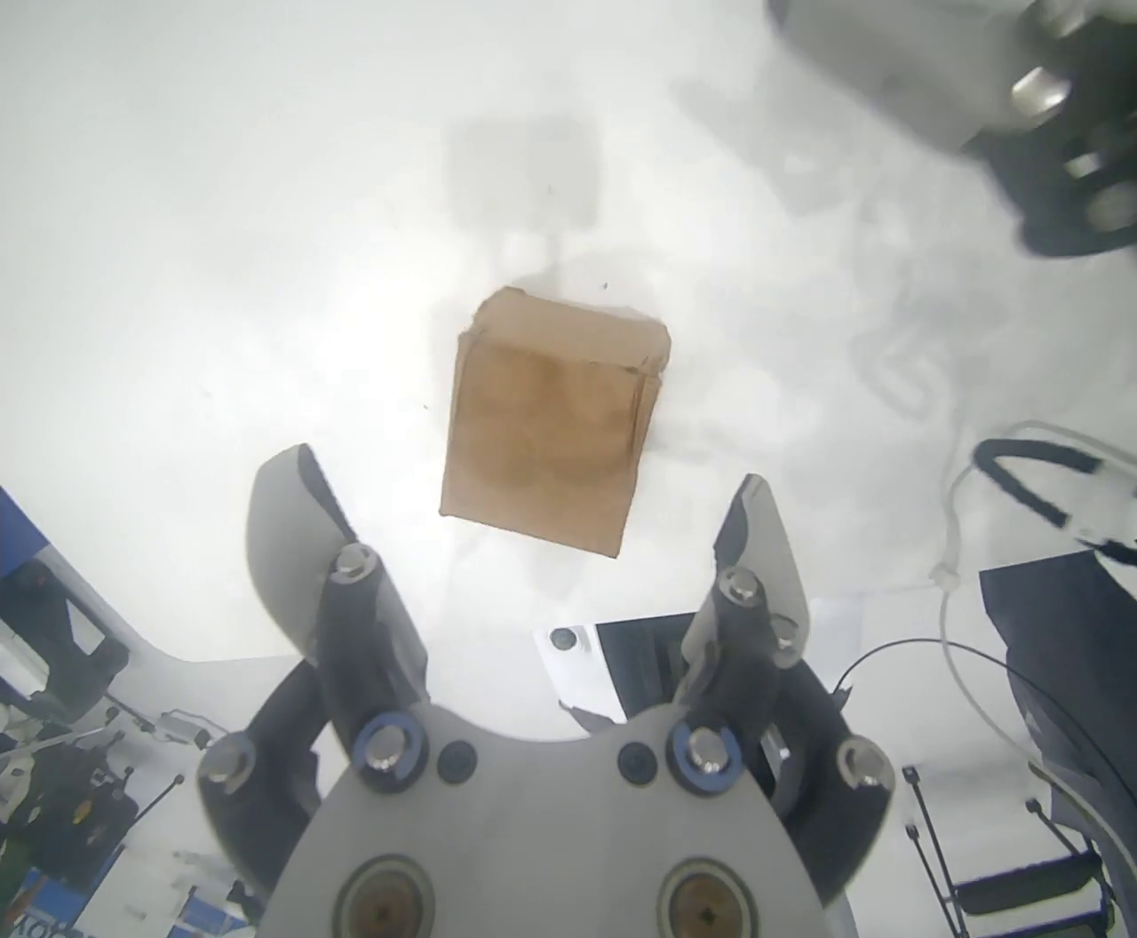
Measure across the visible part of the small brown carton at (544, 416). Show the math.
Physical size ≈ 6.7 cm
Edge pixels: (452, 393), (644, 441)
Apparent size = √((644 − 452)² + (441 − 393)²) = 198 px
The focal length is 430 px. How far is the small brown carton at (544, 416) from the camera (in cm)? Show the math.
Depth = focal length × physical size ÷ apparent size = 430 × 6.7 ÷ 198 = 14.6 cm
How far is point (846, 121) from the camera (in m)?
0.158
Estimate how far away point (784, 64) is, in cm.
15.2
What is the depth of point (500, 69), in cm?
16.5
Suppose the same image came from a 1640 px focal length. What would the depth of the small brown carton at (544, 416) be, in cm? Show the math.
Depth = focal length × physical size ÷ apparent size = 1640 × 6.7 ÷ 198 = 55.5 cm
